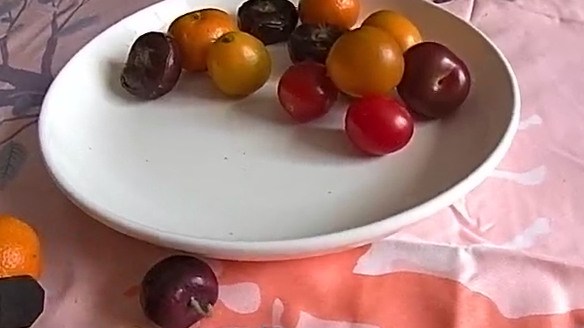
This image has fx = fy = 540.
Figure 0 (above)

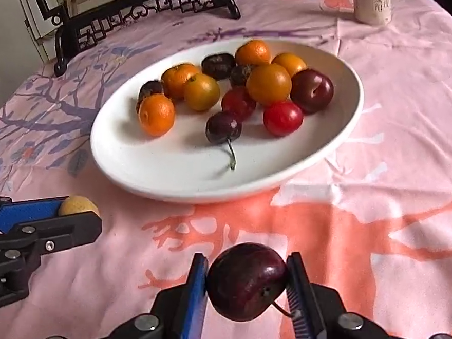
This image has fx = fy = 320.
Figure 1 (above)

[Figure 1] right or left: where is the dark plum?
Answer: right
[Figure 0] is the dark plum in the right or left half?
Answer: left
